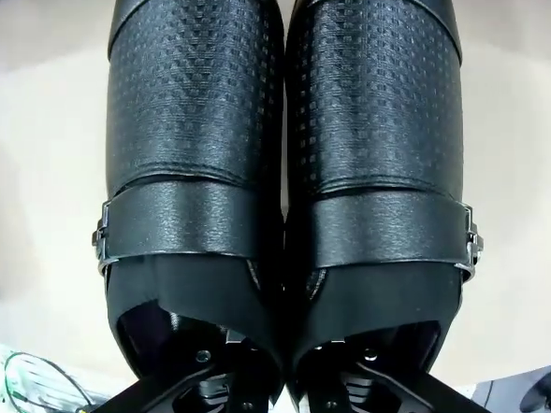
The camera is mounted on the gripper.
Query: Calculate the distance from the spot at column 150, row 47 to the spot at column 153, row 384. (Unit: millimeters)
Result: roughly 112 mm
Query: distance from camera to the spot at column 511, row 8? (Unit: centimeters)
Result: roughly 17.9 cm
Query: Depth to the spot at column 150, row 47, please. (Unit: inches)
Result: roughly 4.1 in
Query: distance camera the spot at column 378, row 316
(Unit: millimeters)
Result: roughly 95 mm
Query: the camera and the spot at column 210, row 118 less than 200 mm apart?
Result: yes
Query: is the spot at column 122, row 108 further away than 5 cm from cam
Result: yes
